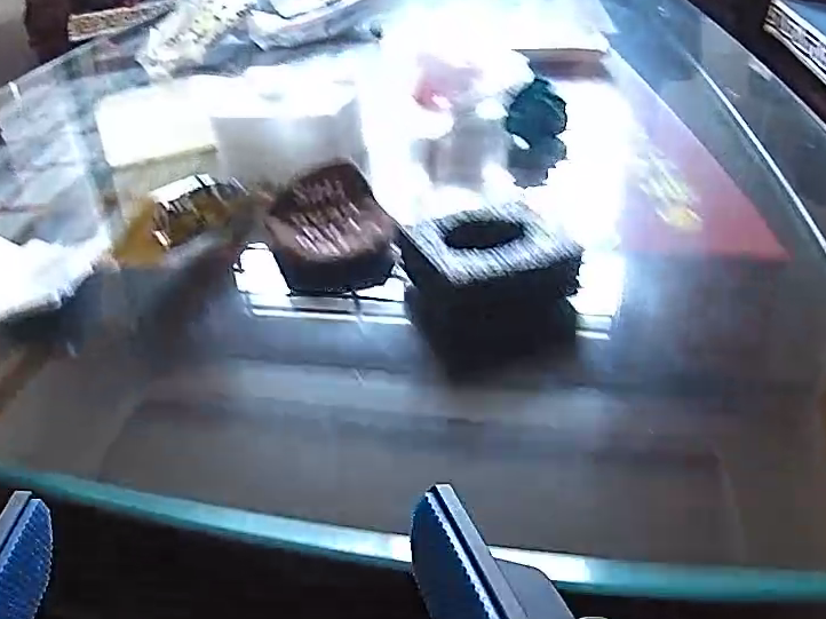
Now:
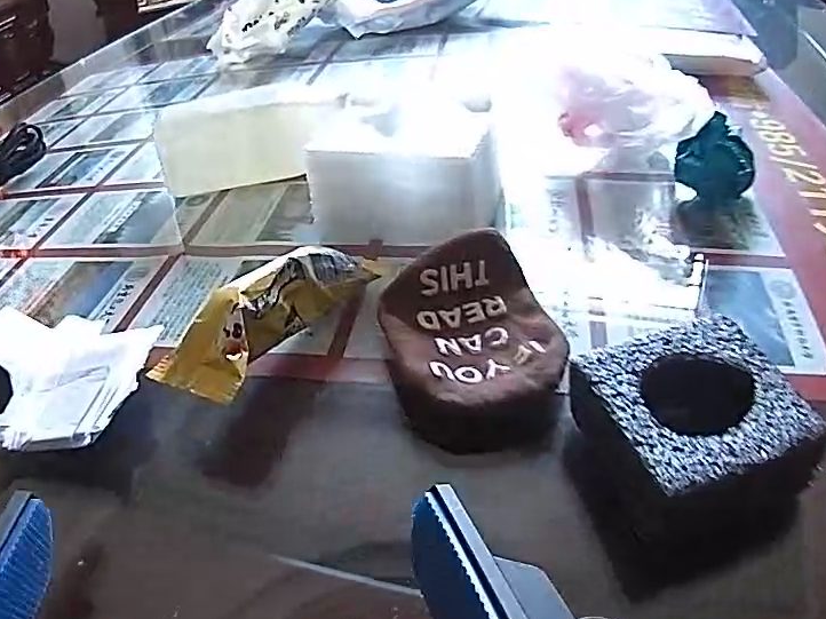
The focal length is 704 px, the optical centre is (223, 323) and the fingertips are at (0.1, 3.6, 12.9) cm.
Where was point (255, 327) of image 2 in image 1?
[175, 223]
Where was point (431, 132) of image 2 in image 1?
[309, 101]
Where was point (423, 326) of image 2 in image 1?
[294, 222]
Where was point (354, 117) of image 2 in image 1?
[251, 94]
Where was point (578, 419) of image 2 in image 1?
[405, 268]
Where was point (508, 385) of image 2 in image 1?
[353, 249]
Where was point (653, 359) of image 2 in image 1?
[455, 222]
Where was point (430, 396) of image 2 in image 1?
[296, 258]
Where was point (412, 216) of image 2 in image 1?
[292, 162]
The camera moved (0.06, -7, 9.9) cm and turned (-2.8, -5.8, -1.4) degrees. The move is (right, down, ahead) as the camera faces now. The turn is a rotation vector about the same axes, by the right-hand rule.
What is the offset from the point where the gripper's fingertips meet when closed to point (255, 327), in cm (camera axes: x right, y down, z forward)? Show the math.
Match in image 1: (175, 223)
Lens distortion: small
Corrected for the turn = (175, 223) rotated by (2.8, 5.8, 1.4) degrees = (249, 188)
Disparity in y = 188 - 327 = -139 px
Pixels from centre = 188 - 323 = -135 px
Depth = (focal length * move down - pixels from centre * move ahead) / disparity = (704 * (-7) - (-135) * 9.9) / (-139) = (-4928 - (-1336.5)) / (-139) = -3591.5 / (-139) = 25.8 cm
Right of the camera = (x - centre x) * depth / focal length = (255 - 223) * 25.8 / 704 = 1.2 cm
Down from the camera = (y - centre y) * depth / focal length = (327 - 323) * 25.8 / 704 = 0.1 cm
From the fingertips = (right, down, depth) - fingertips = (1.2, 0.1, 25.8) - (0.1, 3.6, 12.9) = (1.1, -3.5, 12.9) cm
Would the fingertips close on that exact spot? no
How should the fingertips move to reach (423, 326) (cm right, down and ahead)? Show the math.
Match in image 1: (294, 222)
Lens distortion: small
Corrected for the turn = (294, 222) rotated by (2.8, 5.8, 1.4) degrees = (371, 187)
Disparity in y = 187 - 326 = -139 px
Pixels from centre = 187 - 323 = -136 px
Depth = (focal length * move down - pixels from centre * move ahead) / disparity = (704 * (-7) - (-136) * 9.9) / (-139) = (-4928 - (-1346.4)) / (-139) = -3581.6 / (-139) = 25.8 cm
Right of the camera: about 7.6 cm
Down from the camera: about 0.1 cm
From the fingertips = (right, down, depth) - fingertips = (7.6, 0.1, 25.8) - (0.1, 3.6, 12.9) = (7.5, -3.5, 12.9) cm
Would the fingertips close on that exact spot? no
